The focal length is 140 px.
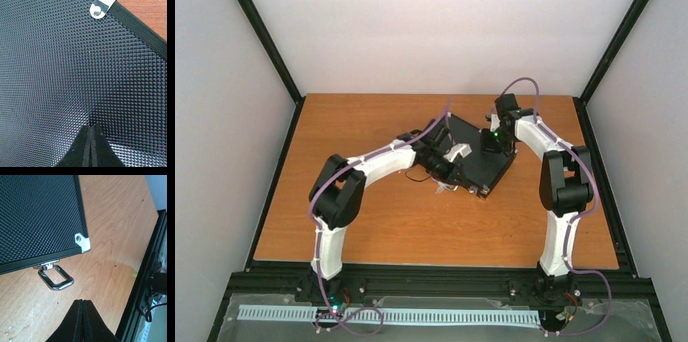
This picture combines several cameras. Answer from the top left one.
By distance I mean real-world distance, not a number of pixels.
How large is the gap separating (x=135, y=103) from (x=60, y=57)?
6.0 cm

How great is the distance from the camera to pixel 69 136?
10.3 centimetres

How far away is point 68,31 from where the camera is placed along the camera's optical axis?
94mm

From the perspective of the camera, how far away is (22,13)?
10.5 cm

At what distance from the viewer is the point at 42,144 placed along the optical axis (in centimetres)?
11.8

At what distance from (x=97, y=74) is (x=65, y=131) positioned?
50 mm

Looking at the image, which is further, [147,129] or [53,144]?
[53,144]

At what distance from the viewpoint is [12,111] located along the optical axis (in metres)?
0.126

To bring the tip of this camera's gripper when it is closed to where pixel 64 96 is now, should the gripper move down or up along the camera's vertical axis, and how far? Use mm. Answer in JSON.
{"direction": "up", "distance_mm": 24}

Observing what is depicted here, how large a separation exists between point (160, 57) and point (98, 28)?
41 millimetres

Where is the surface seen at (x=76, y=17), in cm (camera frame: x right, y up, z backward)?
(-0.5, 4.4, -9.1)

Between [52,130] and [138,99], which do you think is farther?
[52,130]

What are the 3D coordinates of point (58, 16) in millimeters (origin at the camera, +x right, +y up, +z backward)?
(-17, 47, -95)

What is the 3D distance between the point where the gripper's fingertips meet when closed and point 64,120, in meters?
0.022

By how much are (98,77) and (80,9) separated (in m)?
0.046

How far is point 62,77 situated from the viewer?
10.0 centimetres

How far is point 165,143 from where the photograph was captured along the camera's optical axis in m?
0.081

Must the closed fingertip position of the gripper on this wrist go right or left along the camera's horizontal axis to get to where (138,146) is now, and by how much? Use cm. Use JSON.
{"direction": "right", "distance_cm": 3.2}

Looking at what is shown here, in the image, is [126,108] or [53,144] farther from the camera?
[53,144]

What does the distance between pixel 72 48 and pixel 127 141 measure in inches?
2.88

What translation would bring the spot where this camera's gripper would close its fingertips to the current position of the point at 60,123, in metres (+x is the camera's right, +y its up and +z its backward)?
(-0.023, 0.003, -0.011)

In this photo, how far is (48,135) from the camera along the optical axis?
0.112 metres

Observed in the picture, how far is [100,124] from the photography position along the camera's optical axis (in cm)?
9.3

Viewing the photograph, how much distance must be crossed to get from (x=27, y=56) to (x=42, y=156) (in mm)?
87

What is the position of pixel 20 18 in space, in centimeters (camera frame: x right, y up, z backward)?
(-4.8, 5.0, -10.7)
